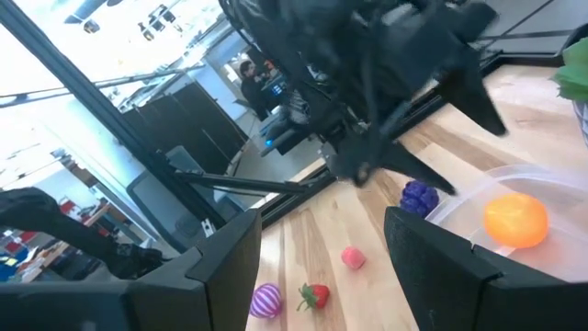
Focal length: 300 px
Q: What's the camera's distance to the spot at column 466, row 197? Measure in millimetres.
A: 404
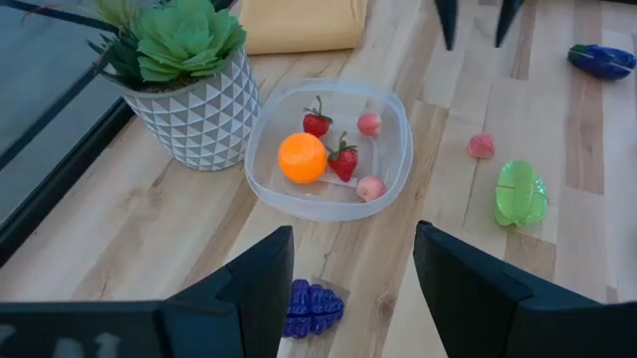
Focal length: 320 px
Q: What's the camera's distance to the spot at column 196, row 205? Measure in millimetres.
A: 370
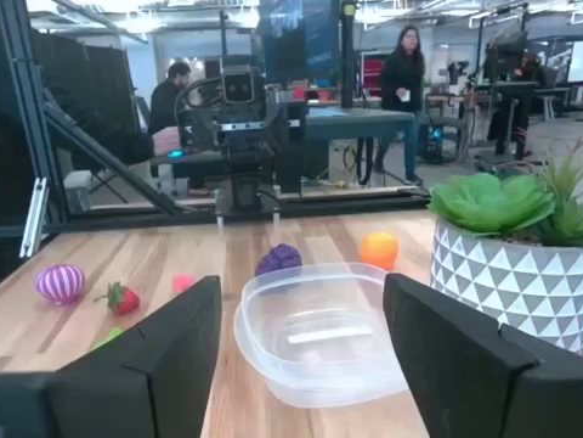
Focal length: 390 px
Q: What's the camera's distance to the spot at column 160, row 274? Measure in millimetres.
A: 553
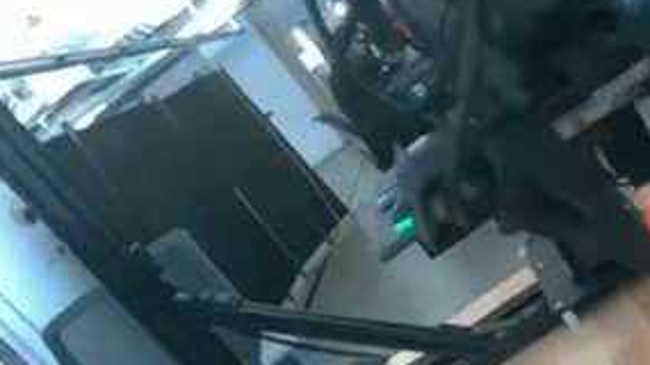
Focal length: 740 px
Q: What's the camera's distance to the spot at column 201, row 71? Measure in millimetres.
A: 4996
